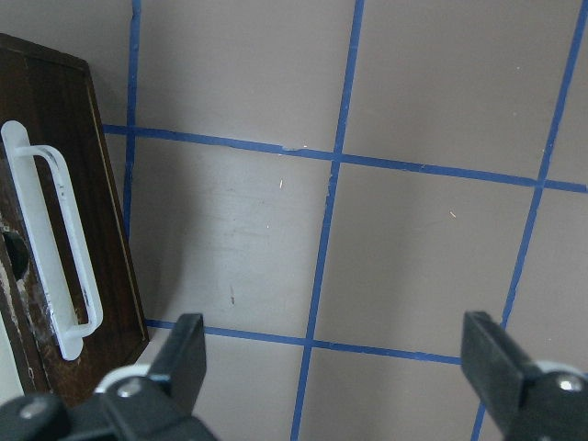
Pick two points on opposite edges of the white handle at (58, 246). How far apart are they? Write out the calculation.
Real size ~ 16.4 cm
Endpoints: (32, 146), (83, 336)
Size in the image = sqrt((83 - 32)**2 + (336 - 146)**2) = 197 px
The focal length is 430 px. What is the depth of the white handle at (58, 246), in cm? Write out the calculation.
Distance from the camera = focal length * real size / size in the image = 430 * 16.4 / 197 = 35.8 cm
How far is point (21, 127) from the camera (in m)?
0.347
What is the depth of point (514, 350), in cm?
11.8
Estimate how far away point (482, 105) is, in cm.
47.6
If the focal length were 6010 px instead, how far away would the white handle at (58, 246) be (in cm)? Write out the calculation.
Distance from the camera = focal length * real size / size in the image = 6010 * 16.4 / 197 = 500.3 cm
